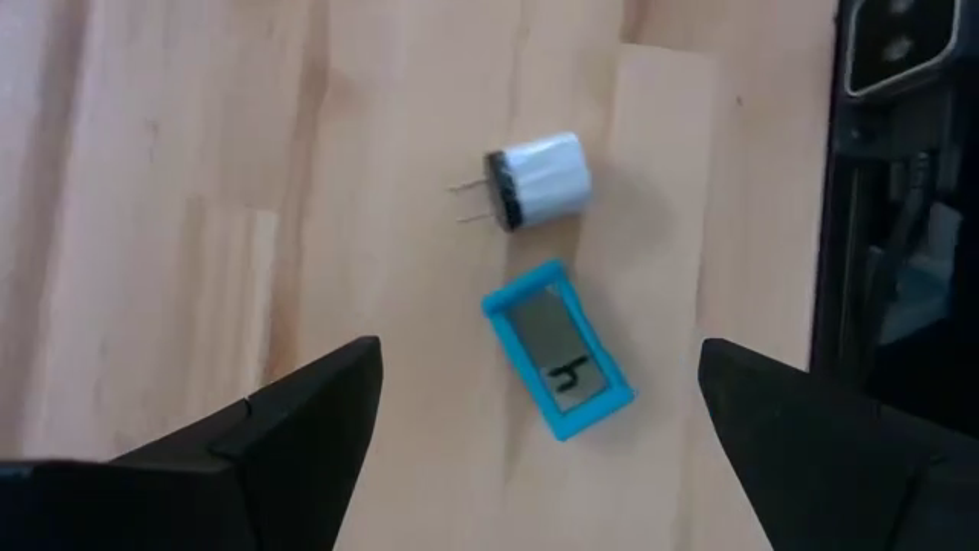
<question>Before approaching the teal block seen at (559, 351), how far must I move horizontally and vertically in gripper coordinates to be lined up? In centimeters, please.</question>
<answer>right: 1.5 cm / down: 3.7 cm</answer>
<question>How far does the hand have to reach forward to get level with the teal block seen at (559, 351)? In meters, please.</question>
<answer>0.076 m</answer>
